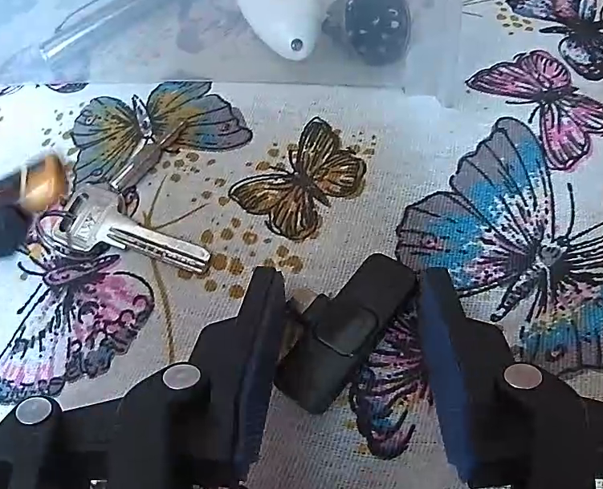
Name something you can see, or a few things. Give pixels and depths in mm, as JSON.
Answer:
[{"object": "black speckled ball", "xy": [376, 18], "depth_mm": 145}, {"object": "small black block", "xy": [340, 347], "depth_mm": 117}]

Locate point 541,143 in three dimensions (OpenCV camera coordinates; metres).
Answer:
(0.078, -0.032, 0.146)

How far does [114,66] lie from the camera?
0.629 ft

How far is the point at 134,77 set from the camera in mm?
196

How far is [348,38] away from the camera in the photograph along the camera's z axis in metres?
0.15

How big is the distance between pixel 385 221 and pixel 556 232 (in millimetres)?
50

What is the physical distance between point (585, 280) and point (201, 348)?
0.09 metres

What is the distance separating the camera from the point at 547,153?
5.66 inches

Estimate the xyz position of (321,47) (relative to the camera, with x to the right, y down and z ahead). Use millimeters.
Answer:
(6, -68, 161)

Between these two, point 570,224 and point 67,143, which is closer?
point 570,224

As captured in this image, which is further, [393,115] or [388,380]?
[393,115]

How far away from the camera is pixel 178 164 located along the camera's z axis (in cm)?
16.8

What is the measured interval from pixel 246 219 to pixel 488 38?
12.1 centimetres

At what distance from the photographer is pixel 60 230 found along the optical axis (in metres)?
0.16

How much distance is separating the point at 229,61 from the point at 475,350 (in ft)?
0.46

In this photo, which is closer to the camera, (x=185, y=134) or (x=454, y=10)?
(x=454, y=10)

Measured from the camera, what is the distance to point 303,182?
155 millimetres

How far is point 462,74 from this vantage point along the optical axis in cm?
16.8
